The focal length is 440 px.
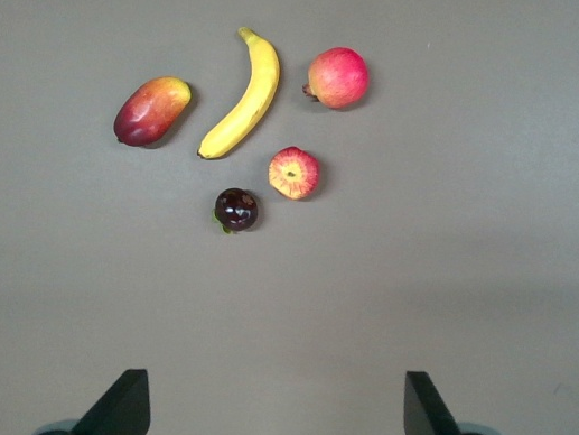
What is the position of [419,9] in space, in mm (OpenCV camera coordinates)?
(180, -287, 598)

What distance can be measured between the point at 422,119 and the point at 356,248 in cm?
20.5

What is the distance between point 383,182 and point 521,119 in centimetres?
20.7

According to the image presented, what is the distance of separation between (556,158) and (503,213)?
10.3 centimetres

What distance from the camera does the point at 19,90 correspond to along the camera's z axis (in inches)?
26.46

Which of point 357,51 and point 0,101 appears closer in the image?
point 357,51

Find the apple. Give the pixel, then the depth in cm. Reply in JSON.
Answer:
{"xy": [295, 173], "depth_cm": 57.4}

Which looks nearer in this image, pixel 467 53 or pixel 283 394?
pixel 467 53

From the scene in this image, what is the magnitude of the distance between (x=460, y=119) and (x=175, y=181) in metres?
0.422

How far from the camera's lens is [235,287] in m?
0.658

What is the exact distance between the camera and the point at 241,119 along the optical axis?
1.957ft

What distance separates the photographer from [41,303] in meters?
0.695

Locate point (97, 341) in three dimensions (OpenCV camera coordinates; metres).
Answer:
(-0.303, 0.197, 0.690)

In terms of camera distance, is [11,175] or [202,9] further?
[11,175]

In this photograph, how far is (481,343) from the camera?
62.0 cm

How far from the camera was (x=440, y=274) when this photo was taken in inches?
24.40

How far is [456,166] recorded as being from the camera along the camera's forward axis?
0.606 m

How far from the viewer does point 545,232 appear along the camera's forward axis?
0.598 meters

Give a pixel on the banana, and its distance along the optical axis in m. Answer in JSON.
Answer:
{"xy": [242, 95], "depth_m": 0.636}
